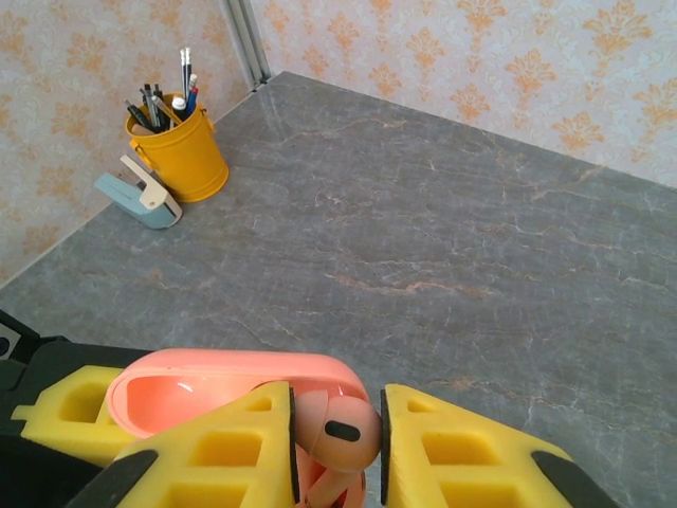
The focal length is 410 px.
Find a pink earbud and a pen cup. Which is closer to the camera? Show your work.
Pink earbud: pixel (336, 428), depth: about 8.8 cm
Pen cup: pixel (184, 153), depth: about 52.6 cm
Comparison: 8.8 < 52.6
Closer: pink earbud
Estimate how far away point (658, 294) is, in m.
0.403
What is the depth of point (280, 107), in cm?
70.0
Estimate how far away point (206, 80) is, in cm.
74.0
